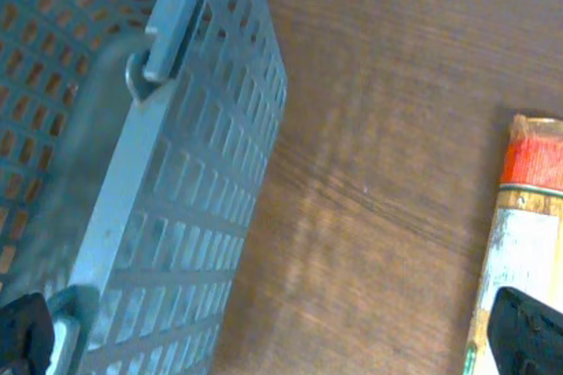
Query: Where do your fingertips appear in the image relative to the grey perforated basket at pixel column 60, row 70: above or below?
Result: Below
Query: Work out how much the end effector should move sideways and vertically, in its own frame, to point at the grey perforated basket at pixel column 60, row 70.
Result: Left: 8.7 inches and down: 1.9 inches
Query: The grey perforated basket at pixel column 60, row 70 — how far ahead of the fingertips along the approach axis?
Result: ~14.9 inches
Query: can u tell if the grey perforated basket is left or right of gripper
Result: Left
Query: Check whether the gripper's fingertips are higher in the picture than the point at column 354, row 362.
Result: Yes
